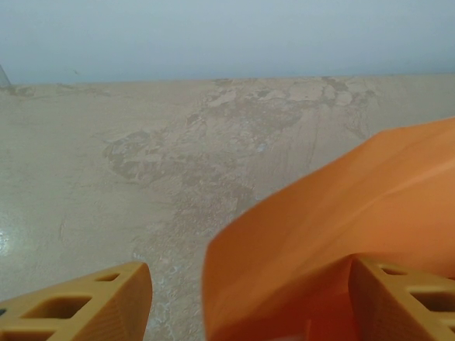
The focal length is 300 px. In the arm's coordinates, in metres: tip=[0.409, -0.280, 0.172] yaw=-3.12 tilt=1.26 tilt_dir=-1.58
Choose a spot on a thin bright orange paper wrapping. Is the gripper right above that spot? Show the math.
Thin bright orange paper wrapping: pixel (408, 199)
Spot straight below the gripper: below the image
Error right in the image ≈ 0.041 m
Error up in the image ≈ 0.010 m
Image right, in the arm's axes = (cos(yaw), sin(yaw)) = (cos(-3.12), sin(-3.12)) = (-1.000, -0.022)
Image up, in the arm's axes = (-sin(yaw), cos(yaw)) = (0.022, -1.000)
Move = error right · image right + error up · image up = 0.041 · (-1.000, -0.022) + 0.010 · (0.022, -1.000) = (-0.041, -0.011) m
New position = tip + move = (0.409, -0.280) + (-0.041, -0.011) = (0.368, -0.291) m
Length of the move = √((-0.041)² + (-0.011)²) = 0.042 m
Lined up (within 0.02 m)? 0.042 ≥ 0.02, so no
